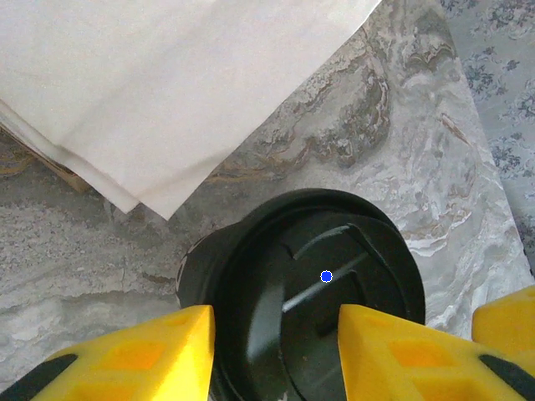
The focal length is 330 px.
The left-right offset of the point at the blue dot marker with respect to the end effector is 0.016 m right.
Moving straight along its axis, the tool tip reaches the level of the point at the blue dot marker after 0.015 m.
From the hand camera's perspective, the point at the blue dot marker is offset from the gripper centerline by 0.005 m up.
